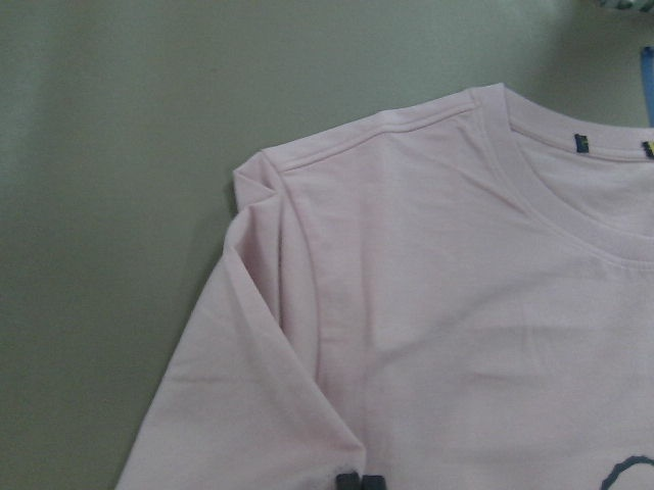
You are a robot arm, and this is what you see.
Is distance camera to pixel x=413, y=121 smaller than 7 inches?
no

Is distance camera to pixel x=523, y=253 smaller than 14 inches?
yes

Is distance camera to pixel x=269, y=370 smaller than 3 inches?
no

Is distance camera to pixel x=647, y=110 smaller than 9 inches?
no

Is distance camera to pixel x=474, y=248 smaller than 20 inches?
yes

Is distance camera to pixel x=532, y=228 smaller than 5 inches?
no

